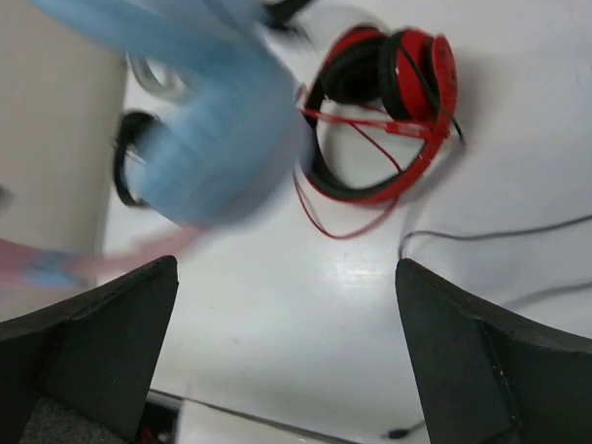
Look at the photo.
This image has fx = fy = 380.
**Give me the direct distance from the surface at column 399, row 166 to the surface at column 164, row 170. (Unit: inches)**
Approximately 11.9 inches.

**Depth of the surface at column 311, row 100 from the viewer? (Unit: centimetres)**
I'd estimate 43.1 centimetres.

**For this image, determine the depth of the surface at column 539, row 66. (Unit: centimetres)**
Estimated at 33.1 centimetres.

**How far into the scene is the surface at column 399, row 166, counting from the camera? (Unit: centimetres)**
About 39.5 centimetres.

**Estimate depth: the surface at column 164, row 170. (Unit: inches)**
5.5 inches, roughly.

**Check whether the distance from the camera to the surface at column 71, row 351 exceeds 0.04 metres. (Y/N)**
Y.

